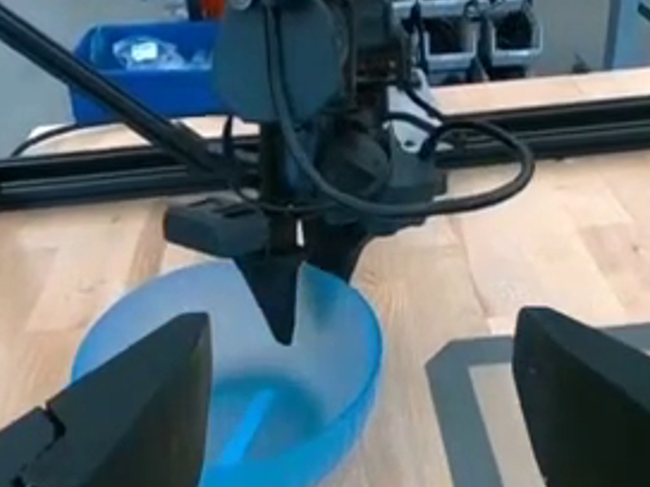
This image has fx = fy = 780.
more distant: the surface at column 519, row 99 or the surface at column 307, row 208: The surface at column 519, row 99
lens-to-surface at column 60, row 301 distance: 0.583 m
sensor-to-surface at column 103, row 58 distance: 2.439 m
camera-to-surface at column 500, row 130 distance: 0.708 m
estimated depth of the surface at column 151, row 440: 0.075 m
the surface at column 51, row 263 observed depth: 0.628 m
